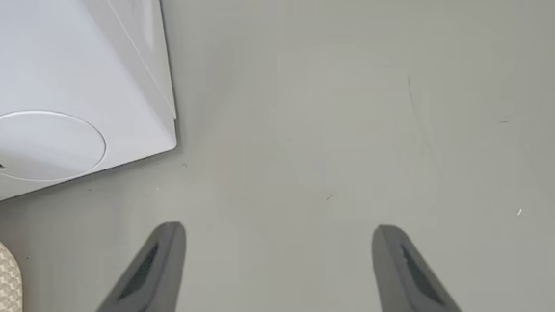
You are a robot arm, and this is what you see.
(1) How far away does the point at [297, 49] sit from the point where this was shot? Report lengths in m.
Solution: approx. 0.508 m
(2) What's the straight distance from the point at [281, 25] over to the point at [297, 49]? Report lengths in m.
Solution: approx. 0.042 m
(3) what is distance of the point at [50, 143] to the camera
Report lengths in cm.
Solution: approx. 39.7 cm
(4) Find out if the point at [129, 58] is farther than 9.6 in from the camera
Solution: yes
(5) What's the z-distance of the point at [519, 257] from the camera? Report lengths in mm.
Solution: approx. 366 mm
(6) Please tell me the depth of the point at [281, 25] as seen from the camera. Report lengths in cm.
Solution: approx. 53.0 cm
